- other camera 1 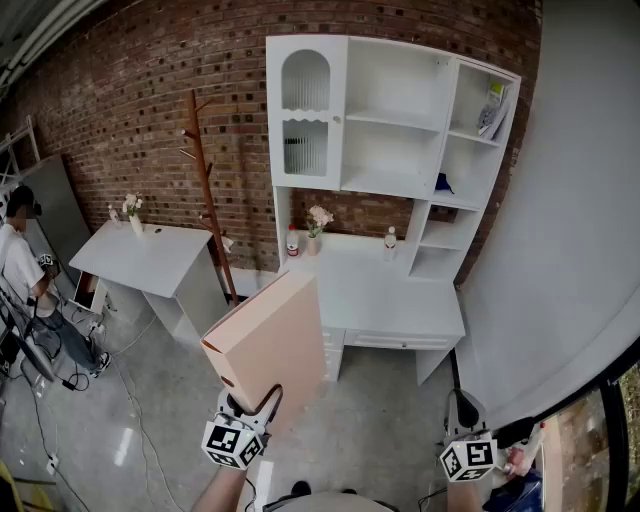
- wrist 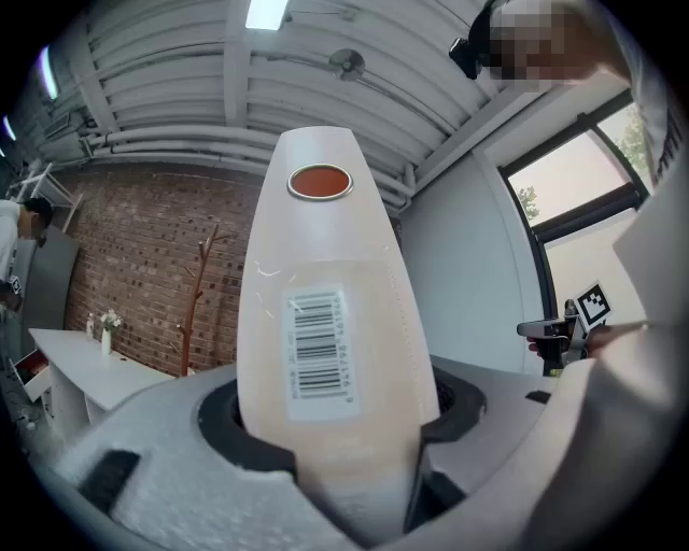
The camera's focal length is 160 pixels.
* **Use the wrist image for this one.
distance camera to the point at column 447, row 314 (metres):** 1.14
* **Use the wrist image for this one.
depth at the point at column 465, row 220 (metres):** 1.13
